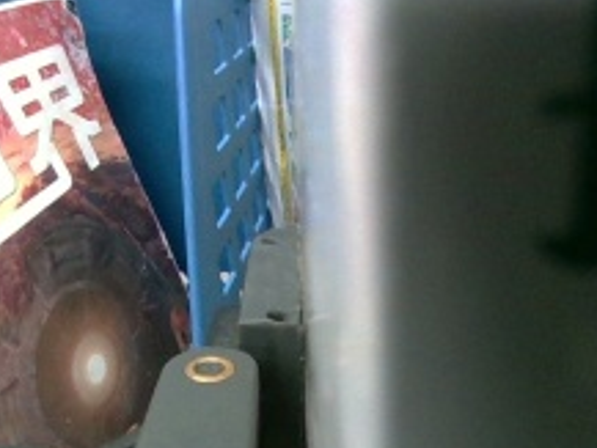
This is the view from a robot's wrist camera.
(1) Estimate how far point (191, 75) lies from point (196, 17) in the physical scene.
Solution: The distance is about 1.5 cm.
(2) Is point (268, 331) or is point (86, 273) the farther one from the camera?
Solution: Looks like point (86, 273).
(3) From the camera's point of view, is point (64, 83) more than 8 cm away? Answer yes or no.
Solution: yes
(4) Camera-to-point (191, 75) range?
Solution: Approximately 13.8 cm.
